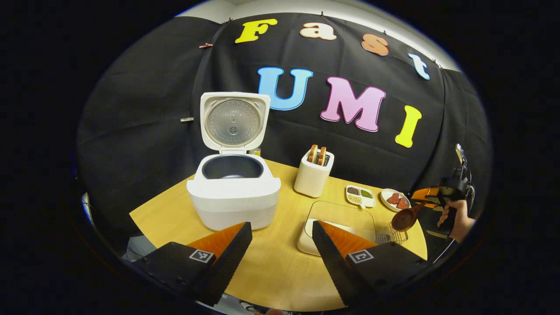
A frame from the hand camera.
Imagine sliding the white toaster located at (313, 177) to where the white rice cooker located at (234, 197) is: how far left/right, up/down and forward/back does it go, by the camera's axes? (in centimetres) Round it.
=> 21 cm to the left, then 1 cm down, then 25 cm back
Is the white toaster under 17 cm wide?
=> Yes
